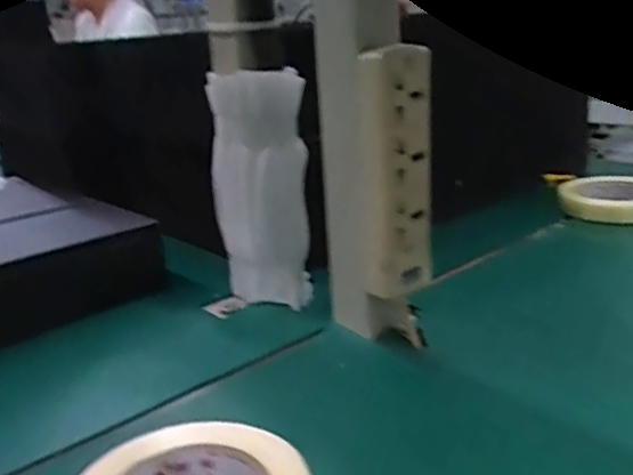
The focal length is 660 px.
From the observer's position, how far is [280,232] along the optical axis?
0.538 meters

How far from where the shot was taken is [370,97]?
0.425m

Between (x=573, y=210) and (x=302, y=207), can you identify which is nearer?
(x=302, y=207)

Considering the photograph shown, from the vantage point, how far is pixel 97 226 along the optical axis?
73.2 cm

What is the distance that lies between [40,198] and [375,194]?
0.611 meters

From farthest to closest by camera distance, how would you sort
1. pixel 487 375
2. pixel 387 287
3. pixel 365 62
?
pixel 487 375, pixel 387 287, pixel 365 62

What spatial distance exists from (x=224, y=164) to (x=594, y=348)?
0.346 metres

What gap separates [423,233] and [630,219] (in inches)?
14.70

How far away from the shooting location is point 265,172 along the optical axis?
51.1 centimetres

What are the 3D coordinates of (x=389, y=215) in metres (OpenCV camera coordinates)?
(0.049, -0.015, 0.449)

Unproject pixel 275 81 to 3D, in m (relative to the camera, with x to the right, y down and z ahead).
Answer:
(-0.031, -0.117, 0.500)

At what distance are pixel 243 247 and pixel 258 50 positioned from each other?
15.6 centimetres

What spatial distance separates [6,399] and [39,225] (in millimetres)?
212

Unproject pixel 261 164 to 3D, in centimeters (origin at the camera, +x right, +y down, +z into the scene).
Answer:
(-4.2, -5.6, 50.9)

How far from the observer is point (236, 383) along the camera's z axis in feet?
1.509

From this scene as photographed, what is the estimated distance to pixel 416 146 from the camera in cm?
44.3

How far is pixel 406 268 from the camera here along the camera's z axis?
0.467 meters

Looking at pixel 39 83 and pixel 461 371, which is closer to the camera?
pixel 461 371

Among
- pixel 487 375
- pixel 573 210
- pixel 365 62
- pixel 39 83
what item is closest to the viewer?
pixel 365 62

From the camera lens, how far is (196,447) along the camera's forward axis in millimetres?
366

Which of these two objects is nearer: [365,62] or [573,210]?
[365,62]

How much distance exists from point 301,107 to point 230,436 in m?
0.264

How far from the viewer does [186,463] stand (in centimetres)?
36.4
